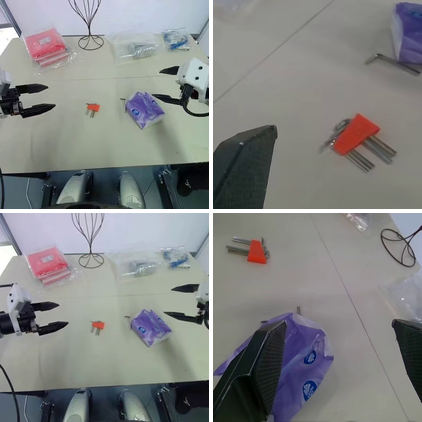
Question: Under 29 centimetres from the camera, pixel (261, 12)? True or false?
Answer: false

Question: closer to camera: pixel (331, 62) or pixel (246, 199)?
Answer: pixel (246, 199)

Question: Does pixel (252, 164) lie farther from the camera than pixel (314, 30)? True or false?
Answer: false

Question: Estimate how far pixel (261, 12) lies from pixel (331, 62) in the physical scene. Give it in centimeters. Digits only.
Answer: 17.7

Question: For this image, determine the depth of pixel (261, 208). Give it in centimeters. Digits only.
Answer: 8.7

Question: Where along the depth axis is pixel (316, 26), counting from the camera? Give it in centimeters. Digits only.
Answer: 43.9

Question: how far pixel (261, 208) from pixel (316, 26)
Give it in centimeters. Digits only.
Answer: 38.5

